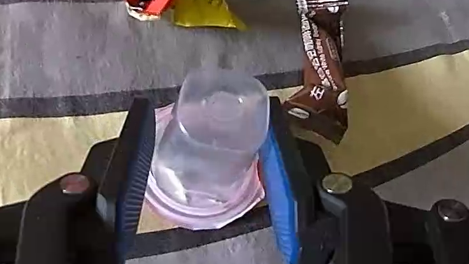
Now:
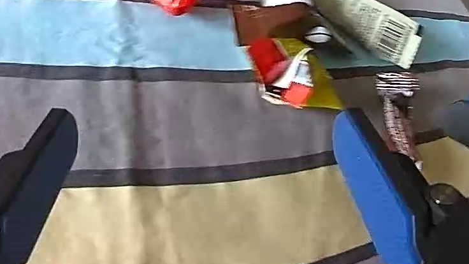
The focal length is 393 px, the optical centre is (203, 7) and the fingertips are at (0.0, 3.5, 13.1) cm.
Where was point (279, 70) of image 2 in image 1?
out of view
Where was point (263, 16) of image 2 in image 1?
out of view
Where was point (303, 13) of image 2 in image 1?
out of view
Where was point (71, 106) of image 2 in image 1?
out of view
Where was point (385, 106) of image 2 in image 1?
[302, 24]
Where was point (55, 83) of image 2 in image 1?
out of view
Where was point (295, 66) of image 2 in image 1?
out of view
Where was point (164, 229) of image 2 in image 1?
out of view
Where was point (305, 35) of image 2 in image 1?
out of view
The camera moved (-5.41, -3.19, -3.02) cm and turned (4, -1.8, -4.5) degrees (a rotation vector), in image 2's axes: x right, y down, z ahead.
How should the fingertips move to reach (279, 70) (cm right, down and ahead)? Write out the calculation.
In image 1: out of view, so can't triangulate
Depth ≈ 18.0 cm
Right of the camera = (x - centre x) · depth / focal length = (279 - 203) · 18.0 / 393 = 3.5 cm
Down from the camera = (y - centre y) · depth / focal length = (70 - 7) · 18.0 / 393 = 2.9 cm
From the fingertips = (right, down, depth) - fingertips = (3.5, 2.9, 18.0) - (0.0, 3.5, 13.1) = (3.5, -0.6, 4.9) cm
Between the fingers? no
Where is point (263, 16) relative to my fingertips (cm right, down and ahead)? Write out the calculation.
In image 1: out of view, so can't triangulate
Depth ≈ 19.8 cm
Right of the camera = (x - centre x) · depth / focal length = (263 - 203) · 19.8 / 393 = 3.0 cm
Down from the camera = (y - centre y) · depth / focal length = (16 - 7) · 19.8 / 393 = 0.5 cm
From the fingertips = (right, down, depth) - fingertips = (3.0, 0.5, 19.8) - (0.0, 3.5, 13.1) = (3.0, -3.0, 6.7) cm
Between the fingers? no
